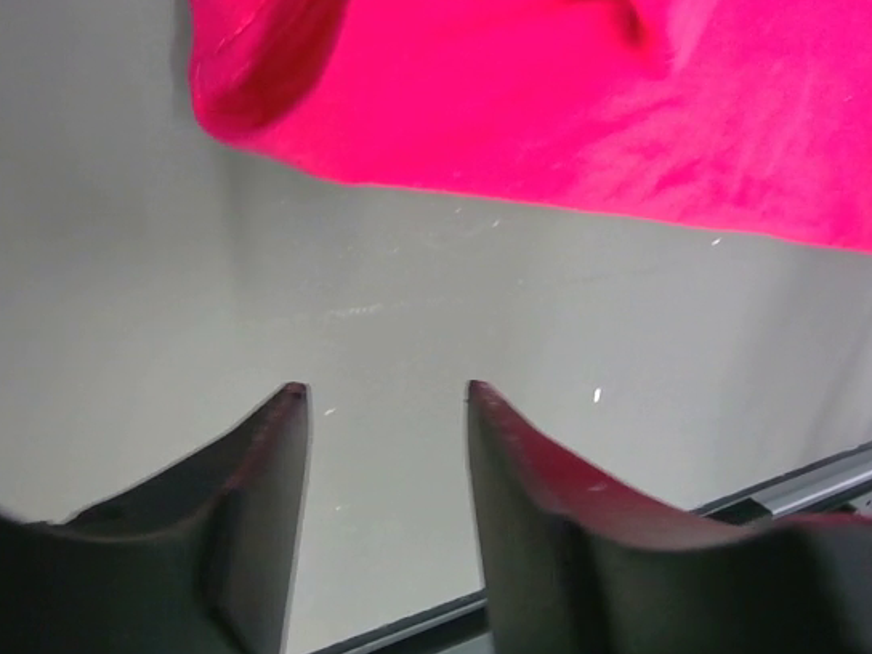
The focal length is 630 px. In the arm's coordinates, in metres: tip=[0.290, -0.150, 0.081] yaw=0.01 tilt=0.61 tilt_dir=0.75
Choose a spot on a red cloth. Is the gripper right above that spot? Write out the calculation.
Red cloth: pixel (691, 79)
Spot straight below the gripper: (292, 291)
Offset right in the picture: about 0.154 m
Offset up in the picture: about 0.057 m
Picture right, in the arm's axes = (cos(yaw), sin(yaw)) = (cos(0.01), sin(0.01)) = (1.000, 0.010)
Picture up, in the arm's axes = (-sin(yaw), cos(yaw)) = (-0.010, 1.000)
Move = offset right * picture right + offset up * picture up = 0.154 * (1.000, 0.010) + 0.057 * (-0.010, 1.000) = (0.153, 0.059) m
Target = tip + move = (0.290, -0.150) + (0.153, 0.059) = (0.443, -0.091) m
Distance to move = sqrt(0.153^2 + 0.059^2) = 0.164 m
Lined up (within 0.02 m)? 0.164 >= 0.02, so no
